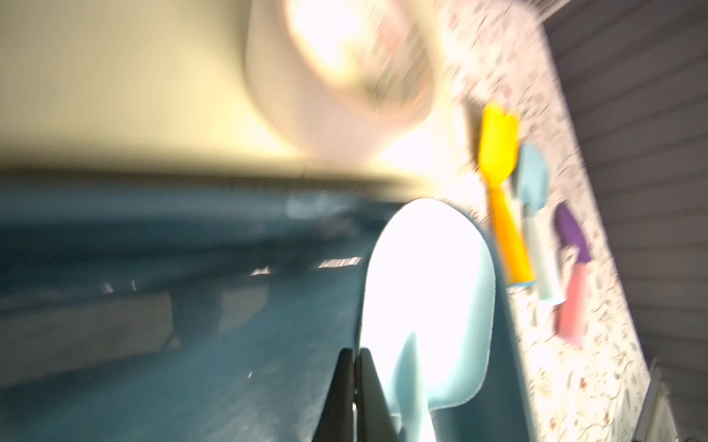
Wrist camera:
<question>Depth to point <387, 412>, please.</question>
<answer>I'd estimate 6.4 cm.</answer>
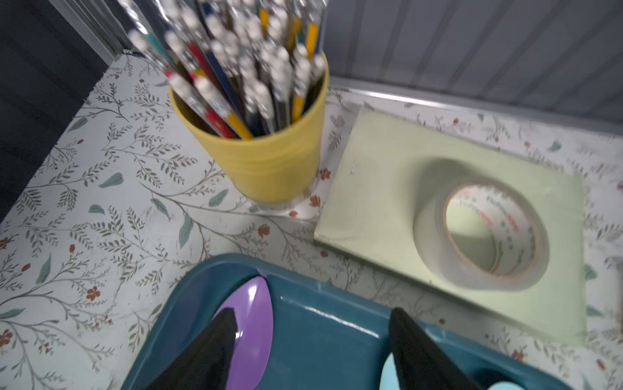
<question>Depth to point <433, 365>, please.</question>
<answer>I'd estimate 6.3 cm.</answer>
